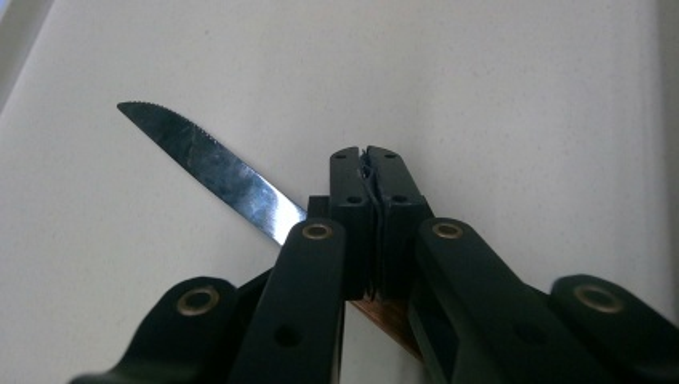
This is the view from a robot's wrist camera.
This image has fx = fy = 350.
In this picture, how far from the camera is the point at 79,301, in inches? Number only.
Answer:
4.8
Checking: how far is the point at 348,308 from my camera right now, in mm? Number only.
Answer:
94
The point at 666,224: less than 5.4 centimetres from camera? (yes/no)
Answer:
No
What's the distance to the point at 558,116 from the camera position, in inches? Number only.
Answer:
4.1
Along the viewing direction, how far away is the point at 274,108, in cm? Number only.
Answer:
12.6
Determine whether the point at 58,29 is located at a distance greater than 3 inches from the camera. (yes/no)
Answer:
Yes
